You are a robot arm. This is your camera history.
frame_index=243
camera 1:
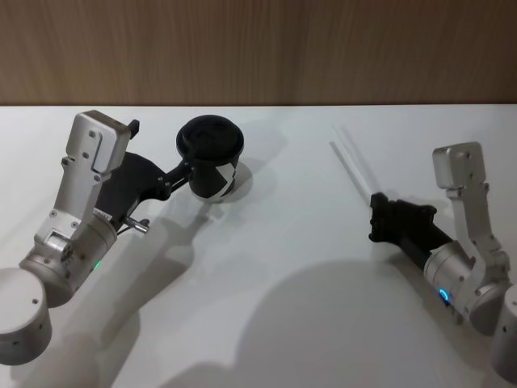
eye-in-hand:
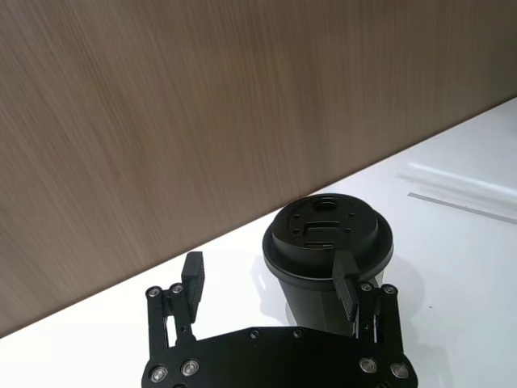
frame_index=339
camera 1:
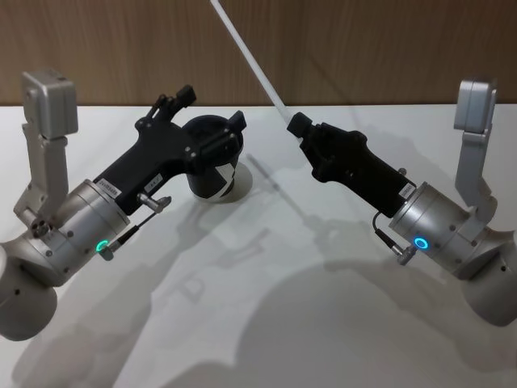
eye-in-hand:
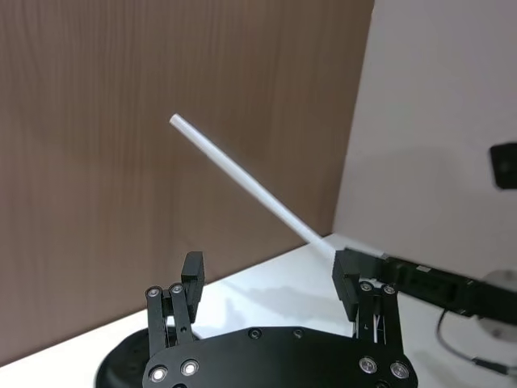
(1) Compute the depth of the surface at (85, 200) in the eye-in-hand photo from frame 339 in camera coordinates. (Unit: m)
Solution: 0.341 m.
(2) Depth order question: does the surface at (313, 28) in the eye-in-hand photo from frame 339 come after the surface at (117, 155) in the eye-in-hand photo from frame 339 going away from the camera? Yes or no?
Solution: Yes.
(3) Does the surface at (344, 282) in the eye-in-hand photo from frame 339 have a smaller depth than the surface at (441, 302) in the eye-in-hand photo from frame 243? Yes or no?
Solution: Yes.
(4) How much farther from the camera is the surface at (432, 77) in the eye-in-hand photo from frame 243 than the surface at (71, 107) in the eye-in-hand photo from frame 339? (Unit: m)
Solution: 0.174 m.
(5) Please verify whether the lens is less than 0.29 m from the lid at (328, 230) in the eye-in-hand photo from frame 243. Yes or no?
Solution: Yes.
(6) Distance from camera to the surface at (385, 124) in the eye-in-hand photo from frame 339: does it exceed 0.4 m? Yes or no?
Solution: Yes.
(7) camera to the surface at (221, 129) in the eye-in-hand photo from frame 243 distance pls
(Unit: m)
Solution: 0.360 m.
